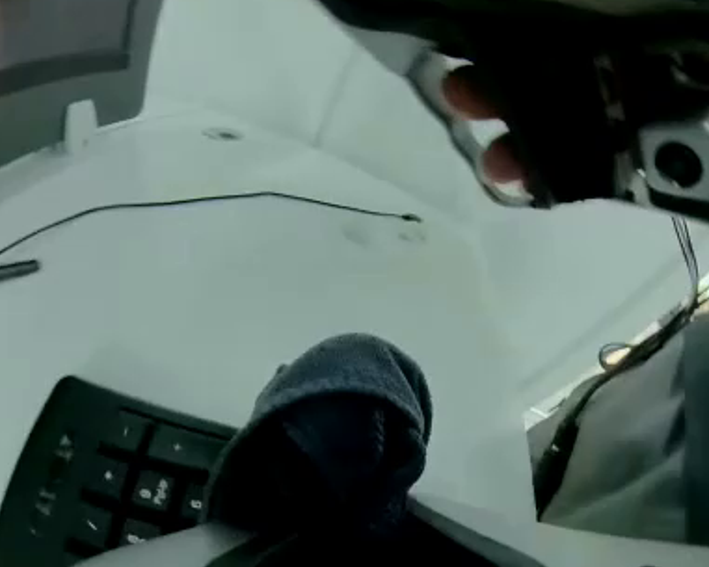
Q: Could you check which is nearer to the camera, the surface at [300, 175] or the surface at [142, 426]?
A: The surface at [142, 426] is closer.
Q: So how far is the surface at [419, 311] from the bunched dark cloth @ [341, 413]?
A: The distance is about 20.0 centimeters.
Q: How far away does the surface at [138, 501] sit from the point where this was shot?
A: Close to 6.8 centimeters.
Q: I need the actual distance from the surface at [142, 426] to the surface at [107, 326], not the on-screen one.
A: Looks like 7.9 centimeters.
